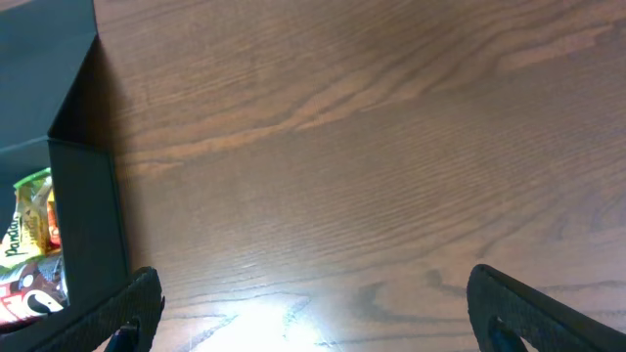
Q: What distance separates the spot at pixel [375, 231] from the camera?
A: 332 mm
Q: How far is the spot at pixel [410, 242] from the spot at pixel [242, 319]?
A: 197 mm
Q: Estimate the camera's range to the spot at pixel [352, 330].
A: 325 mm
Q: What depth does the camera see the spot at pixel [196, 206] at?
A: 363 mm
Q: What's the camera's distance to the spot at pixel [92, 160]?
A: 352 mm
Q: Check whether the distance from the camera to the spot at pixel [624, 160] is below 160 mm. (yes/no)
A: No
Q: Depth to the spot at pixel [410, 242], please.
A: 326 mm
